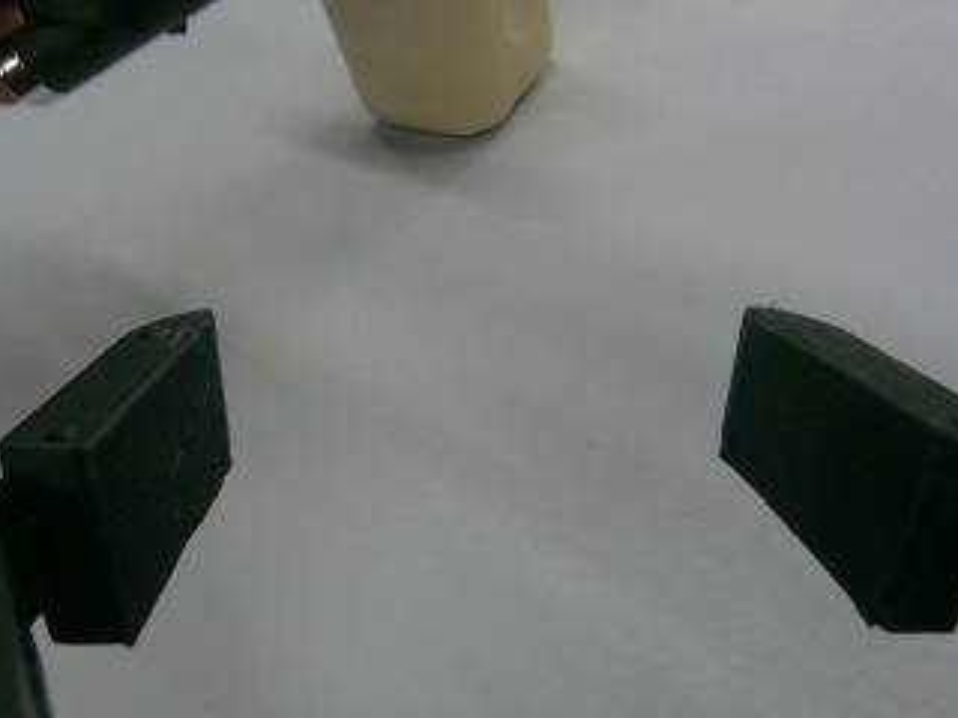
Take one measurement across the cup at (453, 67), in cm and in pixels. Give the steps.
Actual size: about 9.7 cm
Opposite edges: (348, 67), (546, 67)
Apparent size = 546 - 348 = 198 px
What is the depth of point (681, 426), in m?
0.210
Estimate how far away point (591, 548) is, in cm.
19.5
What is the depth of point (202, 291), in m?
0.304
